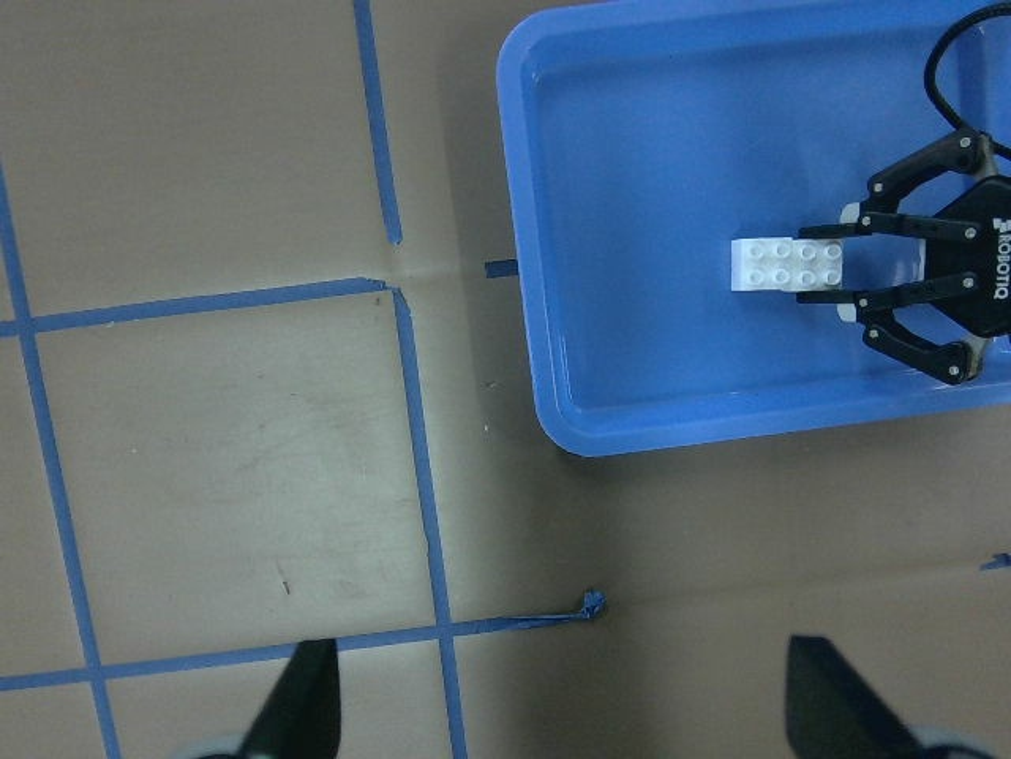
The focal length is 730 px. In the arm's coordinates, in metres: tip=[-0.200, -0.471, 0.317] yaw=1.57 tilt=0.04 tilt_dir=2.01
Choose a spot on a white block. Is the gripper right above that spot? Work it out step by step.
White block: pixel (787, 264)
Going straight down, the gripper lands at: (514, 422)
Offset right in the image ≈ 0.171 m
Offset up in the image ≈ 0.098 m
Image right, in the arm's axes = (cos(yaw), sin(yaw)) = (cos(1.57), sin(1.57)) = (0.001, 1.000)
Image up, in the arm's axes = (-sin(yaw), cos(yaw)) = (-1.000, 0.001)
Move = offset right × image right + offset up × image up = 0.171 × (0.001, 1.000) + 0.098 × (-1.000, 0.001) = (-0.098, 0.171) m
Goal = tip + move = (-0.200, -0.471) + (-0.098, 0.171) = (-0.298, -0.300) m
Length of the move = √((-0.098)² + 0.171²) = 0.197 m
Lined up (within 0.02 m)? 0.197 ≥ 0.02, so no
